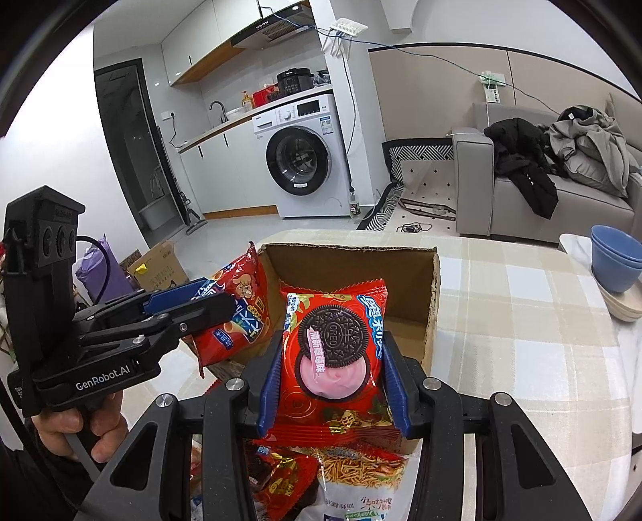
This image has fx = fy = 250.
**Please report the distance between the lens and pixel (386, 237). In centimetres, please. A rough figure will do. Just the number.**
50

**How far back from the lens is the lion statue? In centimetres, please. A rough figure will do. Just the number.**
No lion statue visible.

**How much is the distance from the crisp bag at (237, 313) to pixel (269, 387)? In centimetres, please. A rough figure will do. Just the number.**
10

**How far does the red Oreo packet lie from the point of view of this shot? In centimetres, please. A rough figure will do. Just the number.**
10

